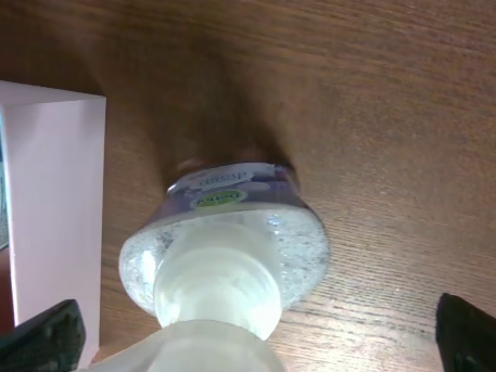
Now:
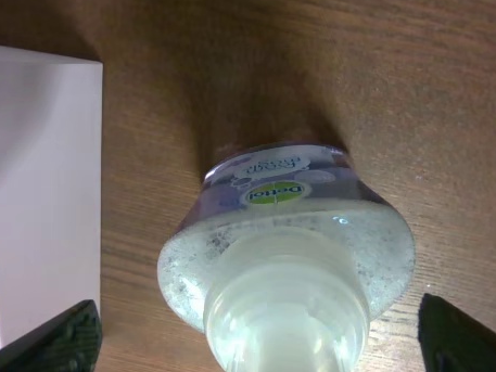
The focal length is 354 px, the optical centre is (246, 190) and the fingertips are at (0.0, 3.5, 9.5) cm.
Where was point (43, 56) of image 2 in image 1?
[59, 93]
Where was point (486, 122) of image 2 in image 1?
[437, 144]
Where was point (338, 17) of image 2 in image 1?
[307, 59]
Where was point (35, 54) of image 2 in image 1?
[52, 91]
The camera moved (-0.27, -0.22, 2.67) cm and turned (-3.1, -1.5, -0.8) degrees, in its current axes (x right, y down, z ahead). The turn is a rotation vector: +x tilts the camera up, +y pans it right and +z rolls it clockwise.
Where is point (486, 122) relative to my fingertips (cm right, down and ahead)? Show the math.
Same point in image 1: (437, 144)
Lens distortion: small
Corrected for the turn = (437, 144) rotated by (3.1, 1.5, 0.8) degrees = (452, 126)
Disparity in x = 452 − 486 = -34 px
Pixels from centre = 452 − 246 = 206 px
Depth = (focal length × move right − pixels from centre × move ahead) / disparity = (354 × (-0.27) − 206 × 2.67) / (-34) = (-95.58 − 550.02) / (-34) = -645.6 / (-34) = 19.0 cm
Right of the camera ≈ 13.1 cm
Down from the camera ≈ -3.8 cm
From the fingertips = (right, down, depth) − fingertips = (13.1, -3.8, 19.0) − (0.0, 3.5, 9.5) = (13.1, -7.3, 9.5) cm
Is that point where the fingertips would close? no
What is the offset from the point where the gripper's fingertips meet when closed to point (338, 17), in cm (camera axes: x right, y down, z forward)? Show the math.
Same point in image 1: (307, 59)
Lens distortion: small
Corrected for the turn = (307, 59) rotated by (3.1, 1.5, 0.8) degrees = (320, 37)
Disparity in y = 37 − 17 = 20 px
Pixels from centre = 37 − 190 = -153 px
Depth = (focal length × move down − pixels from centre × move ahead) / disparity = (354 × (-0.22) − (-153) × 2.67) / 20 = (-77.88 − (-408.51)) / 20 = 330.63 / 20 = 16.5 cm
Right of the camera = (x − centre x) × depth / focal length = (338 − 246) × 16.5 / 354 = 4.3 cm
Down from the camera = (y − centre y) × depth / focal length = (17 − 190) × 16.5 / 354 = -8.1 cm
From the fingertips = (right, down, depth) − fingertips = (4.3, -8.1, 16.5) − (0.0, 3.5, 9.5) = (4.3, -11.6, 7.0) cm
Is that point where the fingertips would close? no
